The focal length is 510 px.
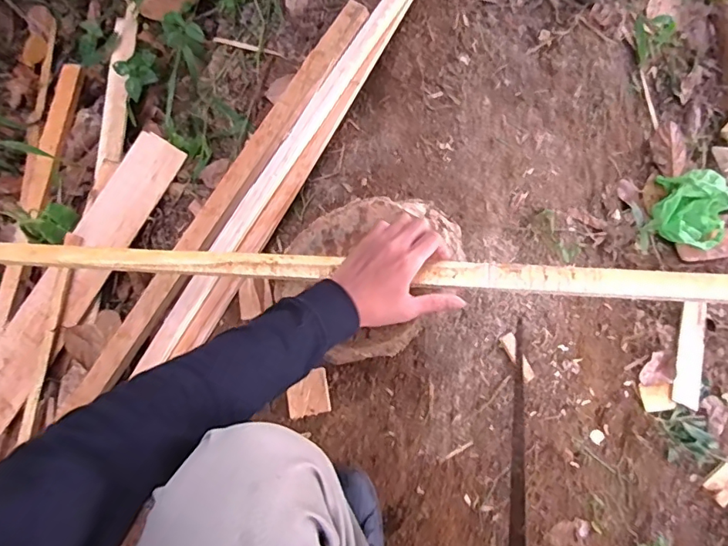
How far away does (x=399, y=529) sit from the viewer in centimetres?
69.7

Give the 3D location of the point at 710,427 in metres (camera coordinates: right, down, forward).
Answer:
(0.594, 0.265, 0.834)

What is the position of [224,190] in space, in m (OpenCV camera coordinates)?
(-0.215, -0.129, 0.806)

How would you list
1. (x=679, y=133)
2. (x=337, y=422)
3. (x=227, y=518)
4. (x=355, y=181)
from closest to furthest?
(x=227, y=518), (x=337, y=422), (x=355, y=181), (x=679, y=133)

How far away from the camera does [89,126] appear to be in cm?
103.5

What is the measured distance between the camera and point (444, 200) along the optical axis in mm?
775

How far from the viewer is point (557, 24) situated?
0.830 m

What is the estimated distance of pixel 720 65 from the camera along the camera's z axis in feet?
3.098

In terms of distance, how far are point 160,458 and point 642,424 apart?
2.490ft

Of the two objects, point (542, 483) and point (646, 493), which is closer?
point (542, 483)

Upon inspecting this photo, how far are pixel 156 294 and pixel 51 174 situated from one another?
1.297ft

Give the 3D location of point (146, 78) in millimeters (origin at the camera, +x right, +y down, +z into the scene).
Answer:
(-390, -350, 939)

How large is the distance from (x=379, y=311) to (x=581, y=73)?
60.2 cm

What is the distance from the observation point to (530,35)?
32.50 inches

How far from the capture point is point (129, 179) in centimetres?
92.4

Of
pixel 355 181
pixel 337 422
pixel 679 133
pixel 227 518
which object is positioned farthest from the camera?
pixel 679 133

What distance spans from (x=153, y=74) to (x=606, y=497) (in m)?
1.062

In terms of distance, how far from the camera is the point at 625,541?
78.7cm

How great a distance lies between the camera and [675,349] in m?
0.879

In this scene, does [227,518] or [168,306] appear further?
[168,306]

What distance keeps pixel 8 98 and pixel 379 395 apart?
1025 mm

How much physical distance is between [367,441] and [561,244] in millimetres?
418
